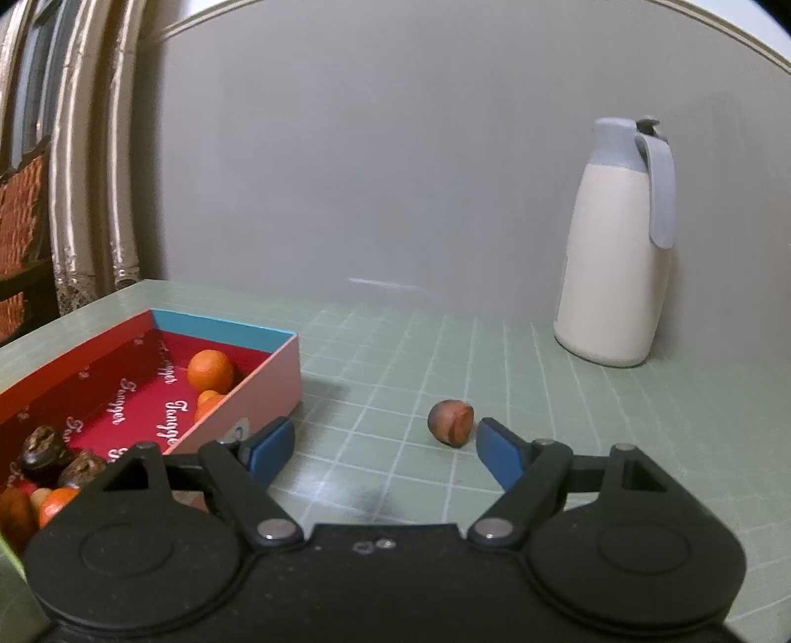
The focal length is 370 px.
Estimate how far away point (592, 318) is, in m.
0.341
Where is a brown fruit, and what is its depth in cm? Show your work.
Position in the image: (449, 416)
Opposite edges: (441, 441), (459, 400)
Apparent size = √((459 − 441)² + (441 − 400)²) = 45 px
Physical size ≈ 3.0 cm
Distance from the camera = focal length × physical size ÷ apparent size = 370 × 3.0 ÷ 45 = 24.7 cm
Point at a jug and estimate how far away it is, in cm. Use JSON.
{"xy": [622, 233], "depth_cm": 29.4}
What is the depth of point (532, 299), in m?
0.472
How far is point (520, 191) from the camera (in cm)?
42.9
